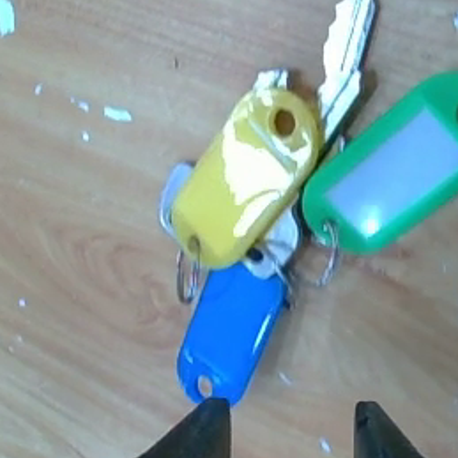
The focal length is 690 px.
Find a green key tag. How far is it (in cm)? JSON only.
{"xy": [405, 172], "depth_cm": 13.7}
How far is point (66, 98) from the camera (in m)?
0.177
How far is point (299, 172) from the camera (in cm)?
14.7
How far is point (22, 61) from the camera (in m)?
0.179
